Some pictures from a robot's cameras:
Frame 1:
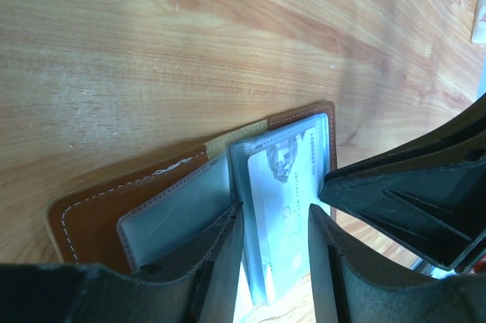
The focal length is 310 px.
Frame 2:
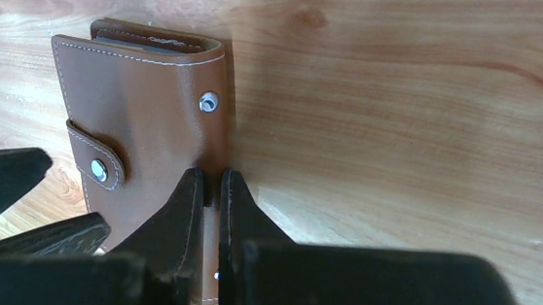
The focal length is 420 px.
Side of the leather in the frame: left.
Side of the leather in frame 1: left.
